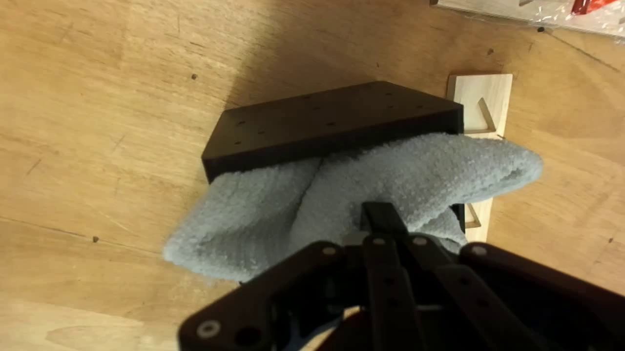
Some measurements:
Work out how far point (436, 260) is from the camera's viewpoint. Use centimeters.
11.6
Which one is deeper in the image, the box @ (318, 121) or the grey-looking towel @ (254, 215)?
box
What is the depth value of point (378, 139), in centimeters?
17.6
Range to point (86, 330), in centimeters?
34.8
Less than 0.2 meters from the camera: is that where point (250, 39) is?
nope
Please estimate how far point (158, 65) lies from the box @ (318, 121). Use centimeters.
14.9
